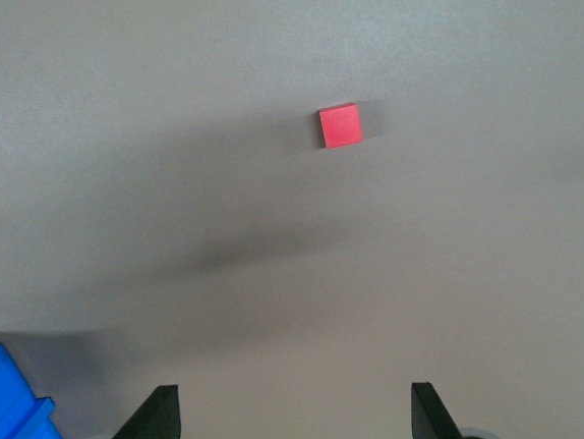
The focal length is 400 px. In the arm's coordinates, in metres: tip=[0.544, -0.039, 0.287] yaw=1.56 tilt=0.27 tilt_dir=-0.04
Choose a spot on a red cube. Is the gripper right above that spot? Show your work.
Red cube: at (341, 122)
Going straight down, the gripper lands at: (311, 198)
Error right in the picture ~ 0.031 m
Error up in the picture ~ 0.083 m
Picture right, in the arm's axes = (cos(yaw), sin(yaw)) = (cos(1.56), sin(1.56)) = (0.011, 1.000)
Picture up, in the arm's axes = (-sin(yaw), cos(yaw)) = (-1.000, 0.011)
Move = error right * picture right + error up * picture up = 0.031 * (0.011, 1.000) + 0.083 * (-1.000, 0.011) = (-0.083, 0.032) m
Goal = tip + move = (0.544, -0.039) + (-0.083, 0.032) = (0.461, -0.007) m
Distance to move = sqrt((-0.083)**2 + 0.032**2) = 0.089 m
Lined up (within 0.02 m)? 0.089 >= 0.02, so no
